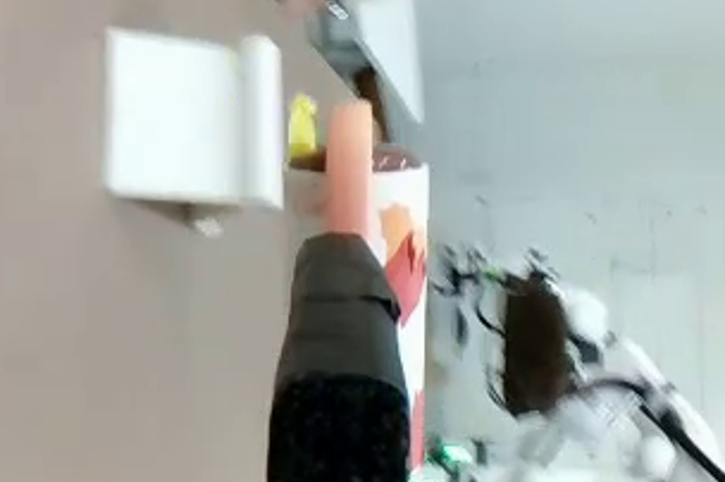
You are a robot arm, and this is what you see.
The white stand at [194, 108] is approximately 0.112m in width.
The z-distance from the camera to the white stand at [194, 108] is 0.540m.
